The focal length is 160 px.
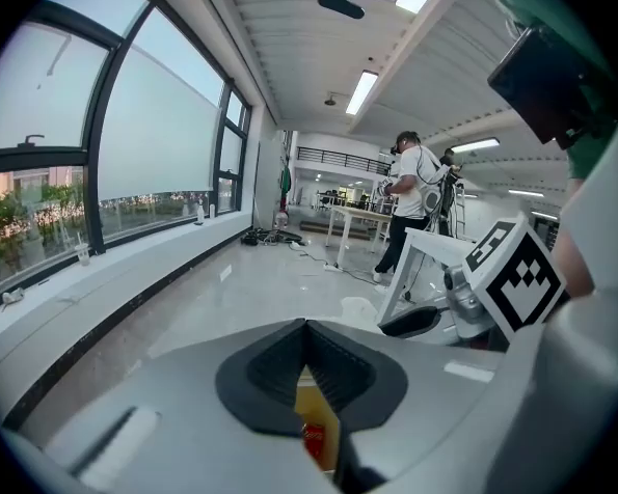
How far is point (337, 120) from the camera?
3.25 meters

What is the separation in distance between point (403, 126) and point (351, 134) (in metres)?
1.31

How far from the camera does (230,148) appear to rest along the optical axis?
2.20 metres

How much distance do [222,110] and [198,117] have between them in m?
0.52

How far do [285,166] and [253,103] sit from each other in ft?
5.25

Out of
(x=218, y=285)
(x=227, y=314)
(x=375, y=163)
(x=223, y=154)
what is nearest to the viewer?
(x=227, y=314)

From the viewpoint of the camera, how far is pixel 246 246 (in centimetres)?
225.1

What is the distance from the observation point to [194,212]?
1775 millimetres

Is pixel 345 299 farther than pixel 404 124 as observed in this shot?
No

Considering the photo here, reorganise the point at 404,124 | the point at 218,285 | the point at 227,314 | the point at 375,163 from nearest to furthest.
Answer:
the point at 227,314 → the point at 218,285 → the point at 404,124 → the point at 375,163

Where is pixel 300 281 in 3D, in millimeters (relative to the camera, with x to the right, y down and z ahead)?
(-84, 356, 1575)

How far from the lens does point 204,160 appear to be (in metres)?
1.69

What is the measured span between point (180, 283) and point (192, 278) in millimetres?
133

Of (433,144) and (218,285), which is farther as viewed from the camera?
(433,144)

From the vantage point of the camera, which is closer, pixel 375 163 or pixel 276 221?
pixel 276 221

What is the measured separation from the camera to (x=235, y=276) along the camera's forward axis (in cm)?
144.9

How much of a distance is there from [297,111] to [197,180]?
116.06 inches

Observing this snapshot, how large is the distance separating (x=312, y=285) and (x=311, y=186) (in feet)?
12.02

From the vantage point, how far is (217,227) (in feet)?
6.08

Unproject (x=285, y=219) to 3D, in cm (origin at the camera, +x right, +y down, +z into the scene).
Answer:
(-47.3, -54.8, 305.4)

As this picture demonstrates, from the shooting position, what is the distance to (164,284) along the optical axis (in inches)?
40.12

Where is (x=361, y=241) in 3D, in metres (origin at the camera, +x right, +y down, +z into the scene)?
(1.247, -0.133, 3.598)

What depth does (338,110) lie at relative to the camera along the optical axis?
2766 millimetres
